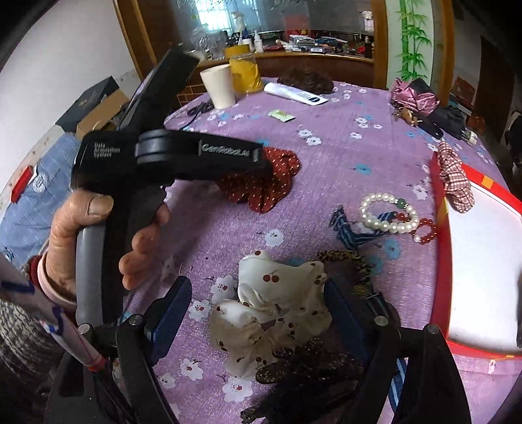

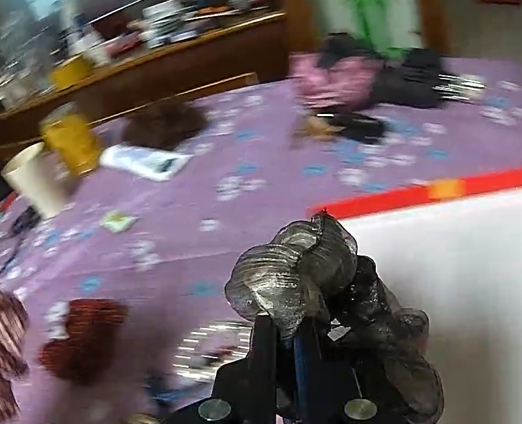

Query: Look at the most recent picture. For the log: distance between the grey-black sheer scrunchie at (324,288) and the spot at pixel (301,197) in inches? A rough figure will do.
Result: About 12in.
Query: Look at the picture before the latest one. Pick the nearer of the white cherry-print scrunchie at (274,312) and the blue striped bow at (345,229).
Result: The white cherry-print scrunchie.
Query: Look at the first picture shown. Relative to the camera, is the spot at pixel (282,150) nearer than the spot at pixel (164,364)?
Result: No.
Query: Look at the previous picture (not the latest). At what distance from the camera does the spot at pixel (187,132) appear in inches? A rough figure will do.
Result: About 4in.
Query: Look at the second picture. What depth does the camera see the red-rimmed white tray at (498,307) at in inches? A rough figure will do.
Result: About 10in.
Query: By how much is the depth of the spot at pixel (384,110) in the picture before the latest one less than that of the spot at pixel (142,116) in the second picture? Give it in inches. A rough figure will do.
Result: 11in.
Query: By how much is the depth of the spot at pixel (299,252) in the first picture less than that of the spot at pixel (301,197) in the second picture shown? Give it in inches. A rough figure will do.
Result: 10in.
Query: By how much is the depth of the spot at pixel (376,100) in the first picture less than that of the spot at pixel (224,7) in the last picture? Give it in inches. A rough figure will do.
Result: 18in.
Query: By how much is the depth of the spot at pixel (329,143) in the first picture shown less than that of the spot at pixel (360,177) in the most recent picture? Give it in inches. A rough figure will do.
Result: 6in.
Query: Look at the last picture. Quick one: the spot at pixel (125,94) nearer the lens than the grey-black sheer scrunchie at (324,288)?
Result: No.
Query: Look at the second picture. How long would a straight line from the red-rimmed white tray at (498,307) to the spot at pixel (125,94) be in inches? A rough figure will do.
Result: About 34in.
